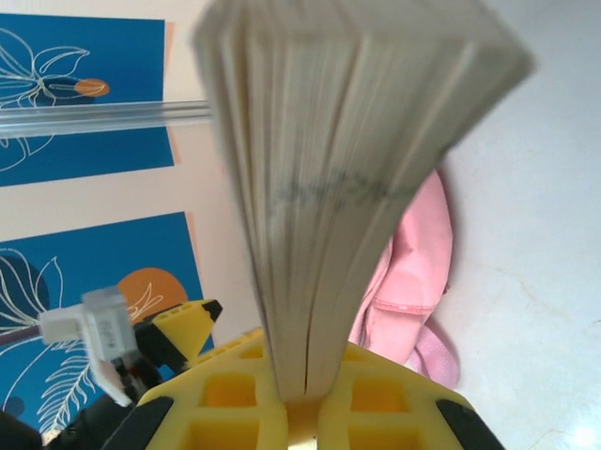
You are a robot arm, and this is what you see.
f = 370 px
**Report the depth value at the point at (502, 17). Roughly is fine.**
22 cm.

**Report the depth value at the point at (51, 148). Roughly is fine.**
75 cm.

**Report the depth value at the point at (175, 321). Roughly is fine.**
34 cm.

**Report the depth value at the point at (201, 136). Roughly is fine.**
86 cm.

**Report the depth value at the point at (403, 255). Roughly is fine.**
28 cm.

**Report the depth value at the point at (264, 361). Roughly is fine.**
8 cm.

